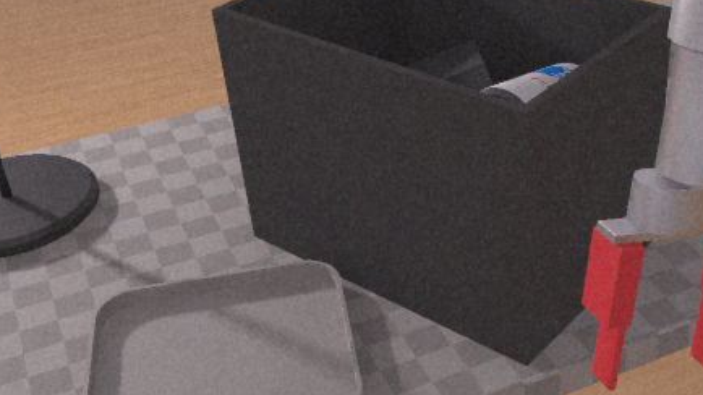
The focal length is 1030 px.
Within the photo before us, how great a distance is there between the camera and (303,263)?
882 mm

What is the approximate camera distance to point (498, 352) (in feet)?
2.585

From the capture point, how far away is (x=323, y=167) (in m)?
0.831

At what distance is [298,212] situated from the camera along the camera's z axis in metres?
0.886

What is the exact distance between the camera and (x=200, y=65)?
2907 mm

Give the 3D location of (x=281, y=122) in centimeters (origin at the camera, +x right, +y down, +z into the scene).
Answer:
(-5.5, -6.0, 84.1)

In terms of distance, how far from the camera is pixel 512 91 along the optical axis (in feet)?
2.481

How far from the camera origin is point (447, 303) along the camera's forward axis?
80.3cm

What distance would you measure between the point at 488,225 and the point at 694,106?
0.787 ft

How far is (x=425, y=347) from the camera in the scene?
31.62 inches

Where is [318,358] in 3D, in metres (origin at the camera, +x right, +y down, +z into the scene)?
(-0.025, 0.124, 0.802)

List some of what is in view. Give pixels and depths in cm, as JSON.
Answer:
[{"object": "tray", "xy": [217, 369], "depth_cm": 80.4}]
